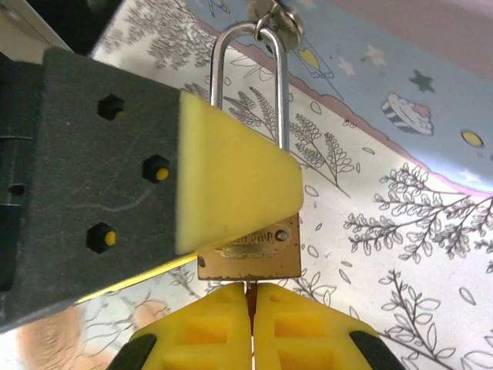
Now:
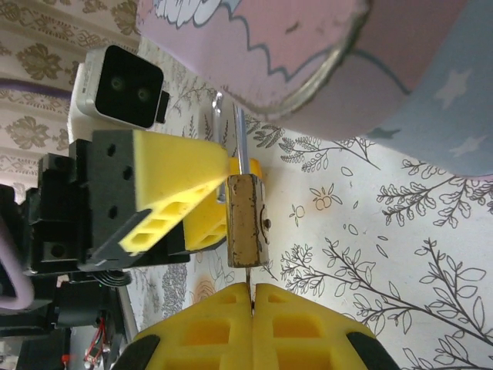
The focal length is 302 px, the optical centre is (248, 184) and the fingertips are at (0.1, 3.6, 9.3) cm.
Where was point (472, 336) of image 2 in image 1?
[425, 357]
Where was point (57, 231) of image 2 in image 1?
out of view
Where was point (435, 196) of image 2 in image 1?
[403, 232]
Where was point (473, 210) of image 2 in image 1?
[434, 250]
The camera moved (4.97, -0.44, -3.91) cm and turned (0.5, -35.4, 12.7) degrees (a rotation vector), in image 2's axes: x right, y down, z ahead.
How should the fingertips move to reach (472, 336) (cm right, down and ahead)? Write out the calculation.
Match in image 1: (425, 357)
Lens distortion: small
With the camera's turn undone = (425, 357) rotated by (-0.5, 35.4, -12.7) degrees = (1047, 446)
Disparity in x = 1047 - 472 = 575 px
Pixels from centre = 1047 - 248 = 799 px
Depth = (focal length * move right - pixels from centre * move ahead) / disparity = (302 * 4.97 - 799 * (-3.91)) / 575 = (1500.94 - (-3124.09)) / 575 = 4625.03 / 575 = 8.0 cm
Right of the camera = (x - centre x) * depth / focal length = (472 - 248) * 8.0 / 302 = 5.9 cm
Down from the camera = (y - centre y) * depth / focal length = (336 - 184) * 8.0 / 302 = 4.0 cm
From the fingertips = (right, down, depth) - fingertips = (5.9, 4.0, 8.0) - (0.1, 3.6, 9.3) = (5.8, 0.4, -1.3) cm
Between the fingers? no
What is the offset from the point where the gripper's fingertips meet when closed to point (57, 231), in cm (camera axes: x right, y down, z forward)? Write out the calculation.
Match in image 1: out of view, so can't triangulate
Depth by eye ≈ 14.6 cm
Right of the camera ≈ -9.4 cm
Down from the camera ≈ 2.3 cm
From the fingertips = (right, down, depth) - fingertips = (-9.4, 2.3, 14.6) - (0.1, 3.6, 9.3) = (-9.5, -1.3, 5.3) cm
Between the fingers? no
